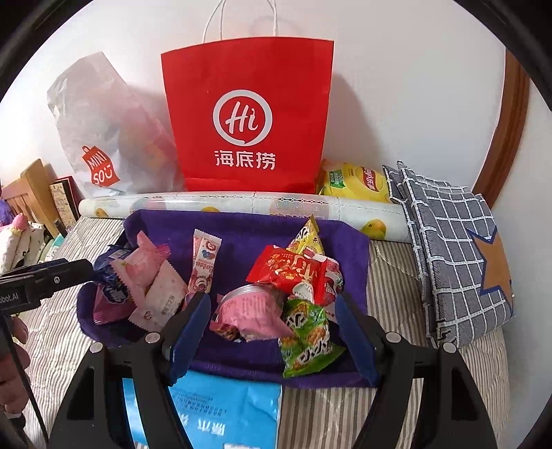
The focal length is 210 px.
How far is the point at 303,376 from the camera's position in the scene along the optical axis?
15.5 cm

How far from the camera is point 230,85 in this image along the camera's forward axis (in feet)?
0.708

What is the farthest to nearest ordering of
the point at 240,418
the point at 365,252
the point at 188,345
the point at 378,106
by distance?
the point at 378,106, the point at 365,252, the point at 240,418, the point at 188,345

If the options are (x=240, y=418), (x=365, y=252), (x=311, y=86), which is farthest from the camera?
(x=365, y=252)

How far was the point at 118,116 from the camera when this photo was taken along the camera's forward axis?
0.226 m

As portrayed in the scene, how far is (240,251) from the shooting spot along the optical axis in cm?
28.8

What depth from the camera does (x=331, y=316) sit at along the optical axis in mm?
193

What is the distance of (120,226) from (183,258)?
0.181m

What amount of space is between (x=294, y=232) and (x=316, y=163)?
105mm

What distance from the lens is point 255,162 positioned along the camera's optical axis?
301 mm

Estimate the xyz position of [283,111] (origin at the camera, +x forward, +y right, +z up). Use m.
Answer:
(0.237, 0.013, 0.165)

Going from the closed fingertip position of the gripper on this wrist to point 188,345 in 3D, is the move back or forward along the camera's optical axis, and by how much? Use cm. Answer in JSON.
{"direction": "back", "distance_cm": 5.2}

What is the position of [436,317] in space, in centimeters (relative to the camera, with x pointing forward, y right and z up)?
(19.1, 20.2, -9.5)

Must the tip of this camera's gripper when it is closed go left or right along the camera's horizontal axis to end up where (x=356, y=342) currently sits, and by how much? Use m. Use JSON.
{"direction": "right", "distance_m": 0.035}

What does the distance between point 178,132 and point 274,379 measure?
340 millimetres

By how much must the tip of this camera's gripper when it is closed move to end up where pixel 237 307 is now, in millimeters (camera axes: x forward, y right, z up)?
(48, -32, -22)

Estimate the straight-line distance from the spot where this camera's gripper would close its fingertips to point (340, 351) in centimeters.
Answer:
11.6

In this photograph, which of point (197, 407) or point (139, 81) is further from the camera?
point (139, 81)

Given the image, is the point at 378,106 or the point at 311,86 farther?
the point at 378,106

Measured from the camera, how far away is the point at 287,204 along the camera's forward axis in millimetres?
294

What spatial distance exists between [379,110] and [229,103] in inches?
10.88

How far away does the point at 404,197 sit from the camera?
0.998 feet

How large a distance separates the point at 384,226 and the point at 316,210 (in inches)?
4.33

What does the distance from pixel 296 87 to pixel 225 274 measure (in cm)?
25.2

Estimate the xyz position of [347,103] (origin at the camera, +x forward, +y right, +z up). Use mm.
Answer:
(314, 138, 251)

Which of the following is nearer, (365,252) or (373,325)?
(373,325)

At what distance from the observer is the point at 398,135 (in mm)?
336
